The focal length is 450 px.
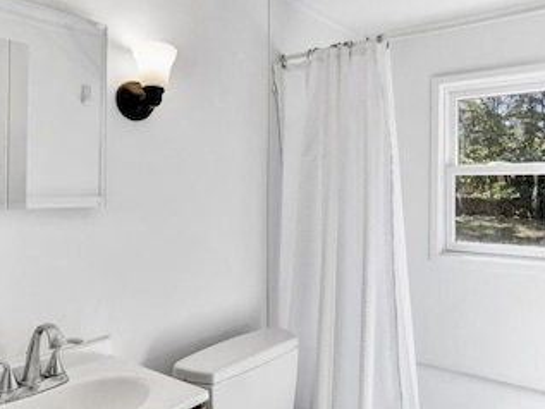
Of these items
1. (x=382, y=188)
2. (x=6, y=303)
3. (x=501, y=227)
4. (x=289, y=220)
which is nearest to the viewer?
(x=6, y=303)

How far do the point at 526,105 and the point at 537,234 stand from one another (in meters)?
0.73

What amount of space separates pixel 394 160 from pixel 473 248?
1.18m

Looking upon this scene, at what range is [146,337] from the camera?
1642 millimetres

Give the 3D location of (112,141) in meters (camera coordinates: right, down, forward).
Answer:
(-0.50, -0.21, 1.53)

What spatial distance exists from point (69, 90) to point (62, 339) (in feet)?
2.35

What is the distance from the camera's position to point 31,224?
4.50ft

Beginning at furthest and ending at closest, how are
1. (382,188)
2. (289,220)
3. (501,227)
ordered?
(501,227) > (289,220) > (382,188)

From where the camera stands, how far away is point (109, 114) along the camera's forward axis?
1.52 m

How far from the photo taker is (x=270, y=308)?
6.93ft

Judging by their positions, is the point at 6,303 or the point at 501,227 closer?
the point at 6,303

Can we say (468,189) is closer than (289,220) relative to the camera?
No

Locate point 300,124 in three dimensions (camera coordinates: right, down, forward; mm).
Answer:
(142, -377, 2098)

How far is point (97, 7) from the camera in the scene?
1476 mm

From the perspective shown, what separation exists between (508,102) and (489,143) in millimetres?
259

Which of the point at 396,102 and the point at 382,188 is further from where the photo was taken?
the point at 396,102

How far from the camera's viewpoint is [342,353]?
1.87 metres

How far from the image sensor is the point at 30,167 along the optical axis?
1.35 meters

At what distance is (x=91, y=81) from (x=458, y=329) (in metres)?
2.27

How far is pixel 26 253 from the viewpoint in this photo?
53.6 inches

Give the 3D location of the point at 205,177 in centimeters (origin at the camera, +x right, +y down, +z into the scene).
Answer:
(-25, -11, 183)

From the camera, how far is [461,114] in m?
2.63

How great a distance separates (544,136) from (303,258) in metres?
1.53
